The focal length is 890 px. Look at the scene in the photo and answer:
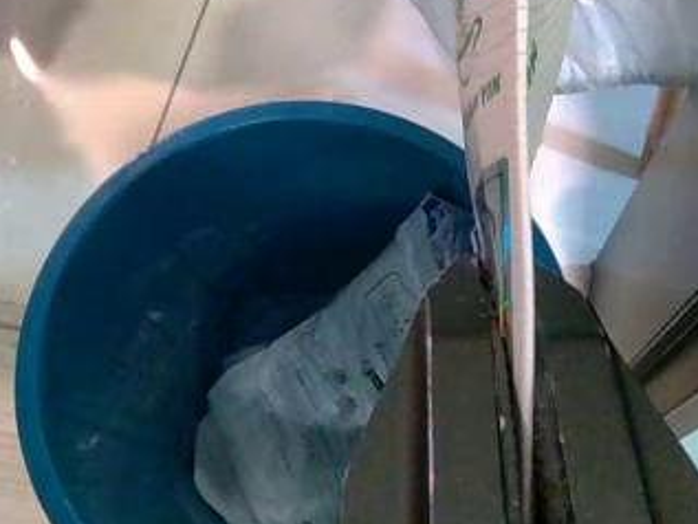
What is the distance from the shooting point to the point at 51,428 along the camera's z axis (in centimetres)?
48.5

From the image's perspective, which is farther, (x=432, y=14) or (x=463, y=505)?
(x=432, y=14)

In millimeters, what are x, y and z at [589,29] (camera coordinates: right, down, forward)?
(163, -157, 583)

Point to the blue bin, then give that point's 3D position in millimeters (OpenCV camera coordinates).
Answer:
(124, 311), at (-139, 30, 576)

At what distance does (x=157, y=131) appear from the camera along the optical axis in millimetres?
874

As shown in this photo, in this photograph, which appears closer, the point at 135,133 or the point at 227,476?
the point at 227,476

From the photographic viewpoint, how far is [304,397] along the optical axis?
726mm

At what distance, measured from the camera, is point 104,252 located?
52.9 cm

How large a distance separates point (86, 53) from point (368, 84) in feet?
0.946

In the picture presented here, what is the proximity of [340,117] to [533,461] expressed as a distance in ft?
1.512

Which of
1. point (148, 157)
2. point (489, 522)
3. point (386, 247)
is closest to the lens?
point (489, 522)

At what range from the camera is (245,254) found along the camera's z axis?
0.655 meters

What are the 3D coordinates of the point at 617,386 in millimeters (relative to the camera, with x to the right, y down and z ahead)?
(24, 11, 79)

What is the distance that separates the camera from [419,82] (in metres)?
0.873

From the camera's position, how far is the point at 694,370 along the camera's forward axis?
438 millimetres

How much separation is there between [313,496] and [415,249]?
0.235 metres

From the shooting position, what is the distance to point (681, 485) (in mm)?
72

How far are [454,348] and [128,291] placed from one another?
1.679 feet
